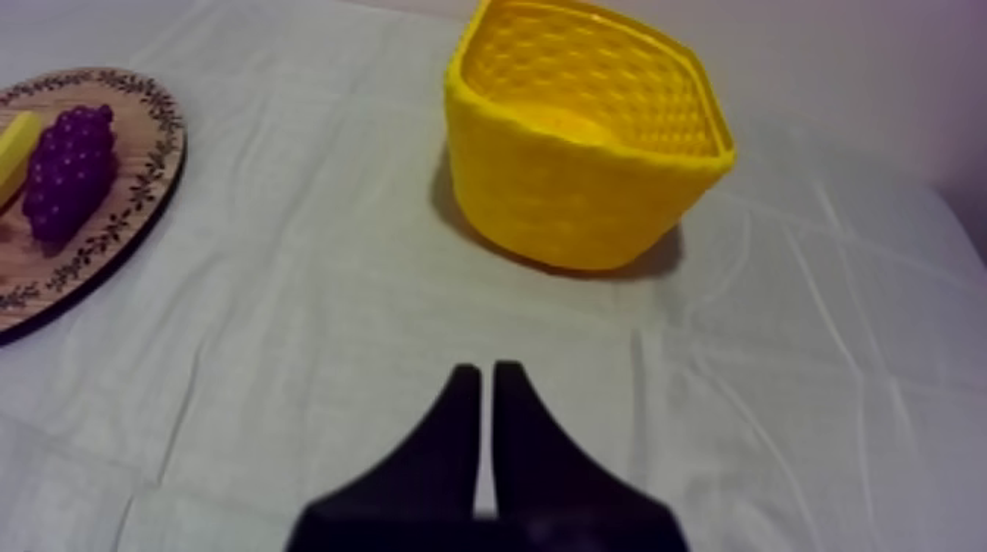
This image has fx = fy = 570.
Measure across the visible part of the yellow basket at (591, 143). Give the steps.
Physical span: about 15.7 cm
Edges: (447, 93), (714, 182)
Span in the image = sqrt((714 - 447)^2 + (182 - 93)^2) = 281 px
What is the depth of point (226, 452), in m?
0.24
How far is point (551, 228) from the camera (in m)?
0.34
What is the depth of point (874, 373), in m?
0.38
